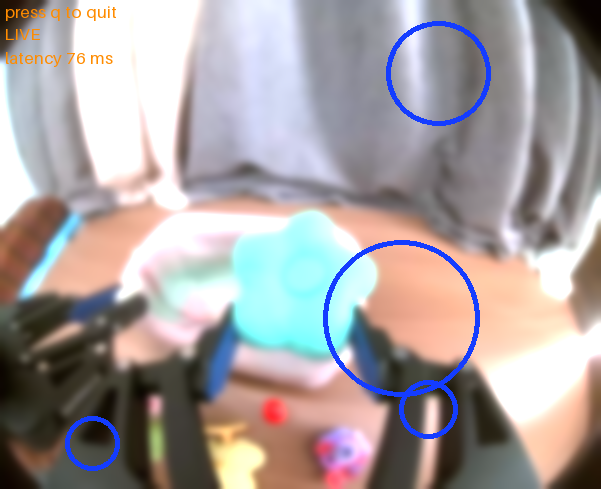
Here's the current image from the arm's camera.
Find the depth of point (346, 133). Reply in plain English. In this image, the depth of point (346, 133) is roughly 365mm.
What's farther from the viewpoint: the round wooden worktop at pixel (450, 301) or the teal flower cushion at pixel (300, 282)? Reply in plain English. Between the round wooden worktop at pixel (450, 301) and the teal flower cushion at pixel (300, 282), the more distant from the lens is the round wooden worktop.
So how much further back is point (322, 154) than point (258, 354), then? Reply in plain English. The distance from the camera to point (322, 154) exceeds that to point (258, 354) by 267mm.
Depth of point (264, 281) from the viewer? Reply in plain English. Relative to the camera, point (264, 281) sits at a depth of 110mm.
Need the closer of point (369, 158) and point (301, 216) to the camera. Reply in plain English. Between point (369, 158) and point (301, 216), the lens is nearest to point (301, 216).
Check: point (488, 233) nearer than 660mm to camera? yes
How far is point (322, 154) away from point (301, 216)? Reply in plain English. The segment joining point (322, 154) and point (301, 216) has a length of 326mm.
